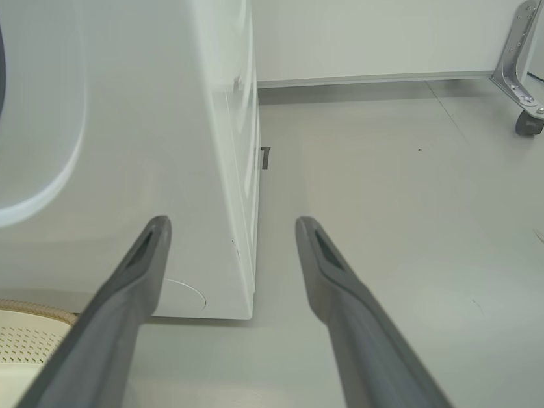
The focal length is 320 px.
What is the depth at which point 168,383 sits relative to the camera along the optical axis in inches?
15.13

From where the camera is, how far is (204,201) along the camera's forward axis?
0.270m

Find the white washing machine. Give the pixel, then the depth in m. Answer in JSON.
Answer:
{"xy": [142, 126], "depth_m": 0.218}

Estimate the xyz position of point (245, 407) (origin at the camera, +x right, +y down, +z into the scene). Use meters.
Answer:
(-0.031, 0.245, 0.366)

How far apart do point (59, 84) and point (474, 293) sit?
0.552 m

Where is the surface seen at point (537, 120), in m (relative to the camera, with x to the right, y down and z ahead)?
(0.536, -0.169, 0.727)

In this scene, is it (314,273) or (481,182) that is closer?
(314,273)

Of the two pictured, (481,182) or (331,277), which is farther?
(481,182)

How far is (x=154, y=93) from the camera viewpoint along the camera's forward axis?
0.203 metres

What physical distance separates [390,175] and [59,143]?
23.58 inches

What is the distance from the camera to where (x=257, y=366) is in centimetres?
40.4

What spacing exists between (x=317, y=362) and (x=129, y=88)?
1.242 ft

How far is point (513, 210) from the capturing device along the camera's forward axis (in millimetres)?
596

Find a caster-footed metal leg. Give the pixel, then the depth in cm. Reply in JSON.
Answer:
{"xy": [519, 60], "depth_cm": 81.0}

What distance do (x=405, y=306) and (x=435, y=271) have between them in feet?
0.278

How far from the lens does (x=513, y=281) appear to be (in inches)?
19.45

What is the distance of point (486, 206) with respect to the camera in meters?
0.605

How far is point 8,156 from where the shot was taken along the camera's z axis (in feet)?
0.806

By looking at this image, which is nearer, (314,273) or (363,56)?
(314,273)
